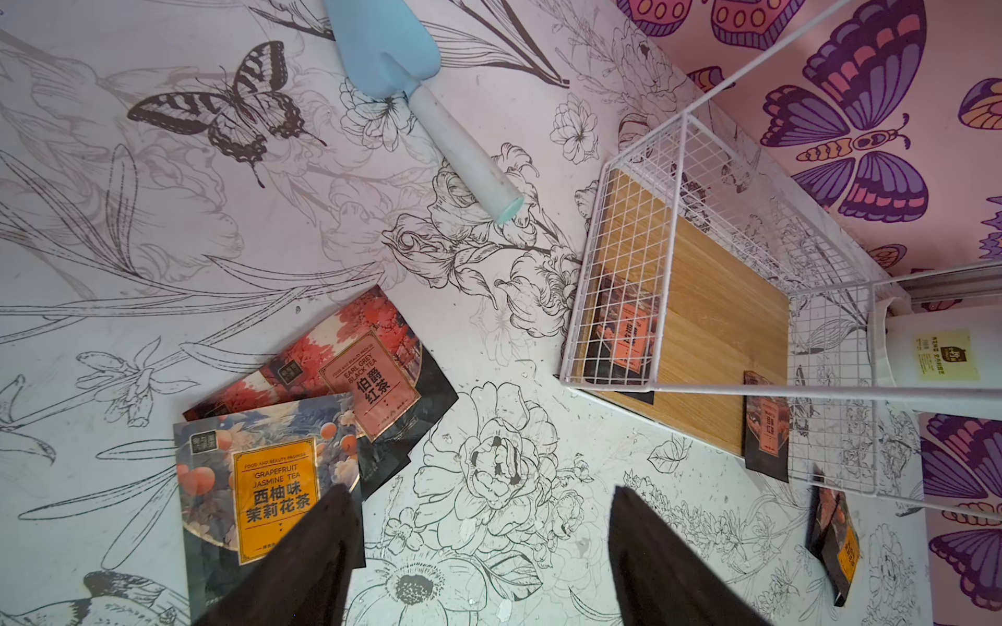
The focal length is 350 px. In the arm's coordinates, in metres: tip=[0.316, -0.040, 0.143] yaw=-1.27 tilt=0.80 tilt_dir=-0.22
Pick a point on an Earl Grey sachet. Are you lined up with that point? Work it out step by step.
Earl Grey sachet: pixel (368, 373)
Spot straight below the gripper: (386, 439)
Error right in the picture: about -0.013 m
Error up in the picture: about 0.036 m
Picture right, in the arm's axes = (cos(yaw), sin(yaw)) = (cos(-1.27), sin(-1.27)) = (0.296, -0.955)
Picture up, in the arm's axes = (-sin(yaw), cos(yaw)) = (0.955, 0.296)
Move = error right * picture right + error up * picture up = -0.013 * (0.296, -0.955) + 0.036 * (0.955, 0.296) = (0.031, 0.023) m
Target = tip + move = (0.316, -0.040) + (0.031, 0.023) = (0.347, -0.017) m
Distance to move = sqrt(0.031^2 + 0.023^2) = 0.039 m
Lined up (within 0.02 m)? 0.039 >= 0.02, so no
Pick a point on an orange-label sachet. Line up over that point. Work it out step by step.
Orange-label sachet: pixel (272, 486)
Spot straight below the gripper: (386, 439)
Error right in the picture: about -0.057 m
Error up in the picture: about -0.017 m
Picture right, in the arm's axes = (cos(yaw), sin(yaw)) = (cos(-1.27), sin(-1.27)) = (0.296, -0.955)
Picture up, in the arm's axes = (-sin(yaw), cos(yaw)) = (0.955, 0.296)
Move = error right * picture right + error up * picture up = -0.057 * (0.296, -0.955) + (-0.017) * (0.955, 0.296) = (-0.033, 0.049) m
Target = tip + move = (0.316, -0.040) + (-0.033, 0.049) = (0.283, 0.009) m
Distance to move = sqrt((-0.033)^2 + 0.049^2) = 0.059 m
Already lined up (within 0.02 m)? 0.059 >= 0.02, so no
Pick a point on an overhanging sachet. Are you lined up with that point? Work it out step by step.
Overhanging sachet: pixel (768, 429)
Spot straight below the gripper: (386, 439)
Error right in the picture: about 0.378 m
Error up in the picture: about -0.014 m, ignoring height (the point only appears above the landing spot because of the viewpoint)
Picture right, in the arm's axes = (cos(yaw), sin(yaw)) = (cos(-1.27), sin(-1.27)) = (0.296, -0.955)
Picture up, in the arm's axes = (-sin(yaw), cos(yaw)) = (0.955, 0.296)
Move = error right * picture right + error up * picture up = 0.378 * (0.296, -0.955) + (-0.014) * (0.955, 0.296) = (0.099, -0.365) m
Target = tip + move = (0.316, -0.040) + (0.099, -0.365) = (0.415, -0.405) m
Distance to move = sqrt(0.099^2 + (-0.365)^2) = 0.378 m
Lined up (within 0.02 m)? 0.378 >= 0.02, so no
